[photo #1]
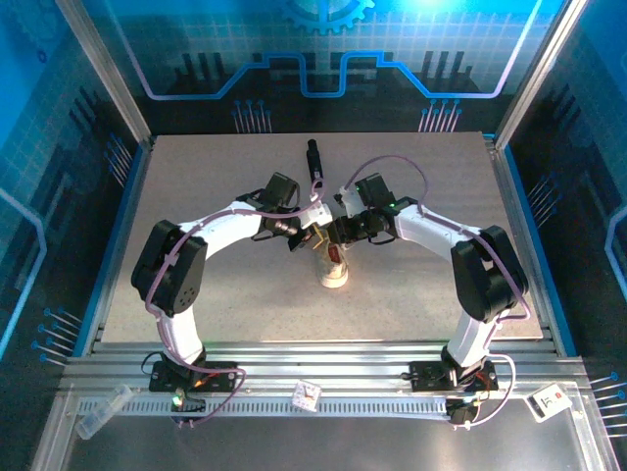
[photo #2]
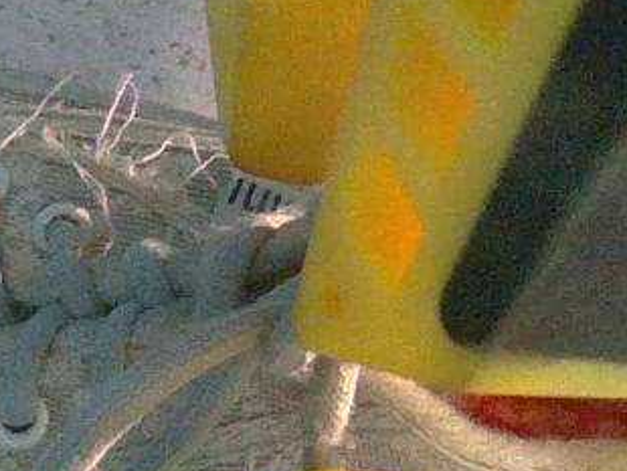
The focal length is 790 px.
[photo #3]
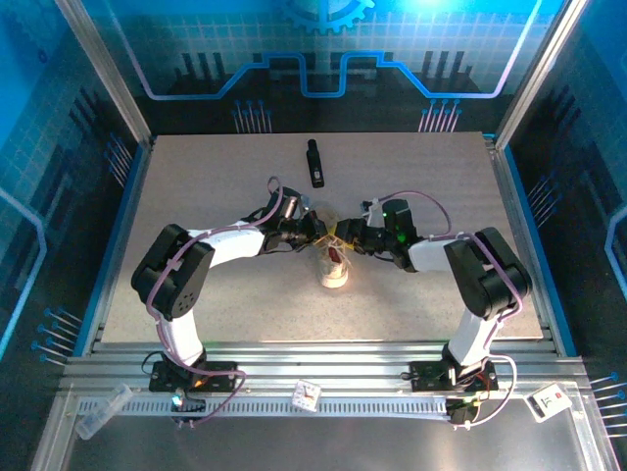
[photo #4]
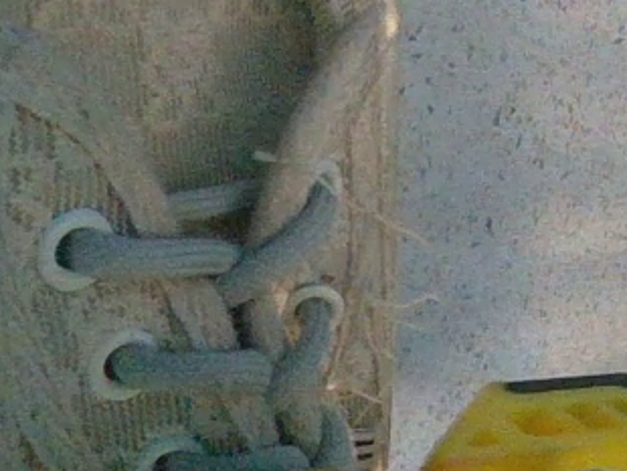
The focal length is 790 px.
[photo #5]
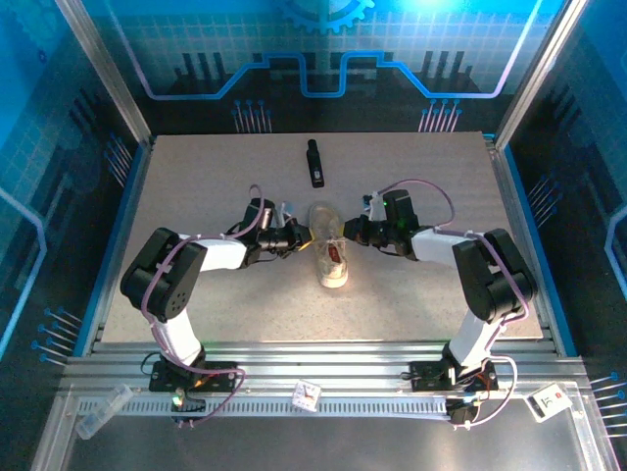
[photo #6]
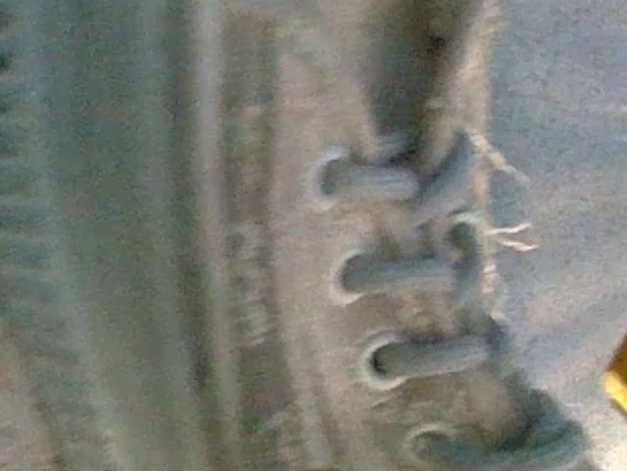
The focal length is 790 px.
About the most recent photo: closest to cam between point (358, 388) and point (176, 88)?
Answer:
Point (176, 88), by the look of it.
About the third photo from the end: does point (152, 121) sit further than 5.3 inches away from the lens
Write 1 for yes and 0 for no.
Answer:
0
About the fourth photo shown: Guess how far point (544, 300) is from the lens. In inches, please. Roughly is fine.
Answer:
11 inches.
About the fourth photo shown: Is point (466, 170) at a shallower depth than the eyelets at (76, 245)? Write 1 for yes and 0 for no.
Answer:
0
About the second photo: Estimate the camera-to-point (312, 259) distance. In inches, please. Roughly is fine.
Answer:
Point (312, 259) sits about 3 inches away.
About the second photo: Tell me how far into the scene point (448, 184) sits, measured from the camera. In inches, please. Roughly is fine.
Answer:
2 inches, roughly.
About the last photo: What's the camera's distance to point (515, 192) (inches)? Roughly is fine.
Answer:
Point (515, 192) sits about 11 inches away.
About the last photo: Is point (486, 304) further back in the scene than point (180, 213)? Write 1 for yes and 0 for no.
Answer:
1
